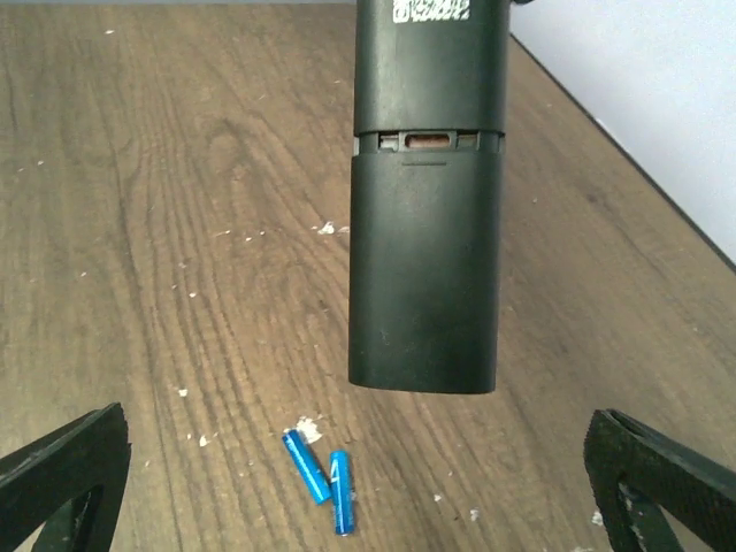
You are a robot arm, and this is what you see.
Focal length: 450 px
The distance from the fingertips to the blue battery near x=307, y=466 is 0.18 m.
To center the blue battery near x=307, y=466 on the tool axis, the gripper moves 0.04 m to the left and 0.13 m down.
